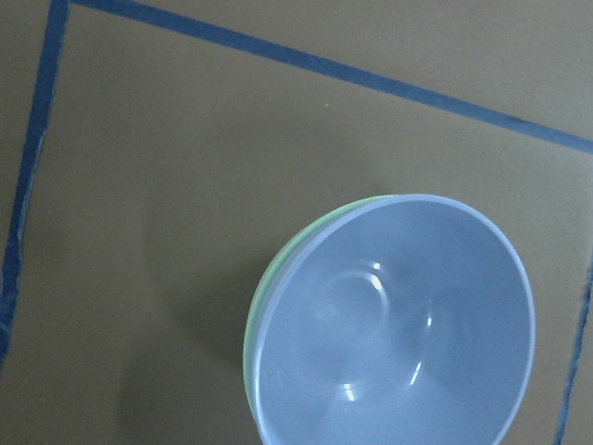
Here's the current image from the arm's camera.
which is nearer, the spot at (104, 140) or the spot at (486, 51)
The spot at (104, 140)
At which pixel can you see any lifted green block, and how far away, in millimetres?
I can't find the lifted green block in this picture.
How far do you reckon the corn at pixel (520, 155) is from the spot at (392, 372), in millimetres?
I can't find the corn in this picture.
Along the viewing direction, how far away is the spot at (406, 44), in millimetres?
About 289 millimeters
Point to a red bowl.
I don't see a red bowl.
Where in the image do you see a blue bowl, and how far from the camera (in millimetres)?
(399, 324), 266 millimeters
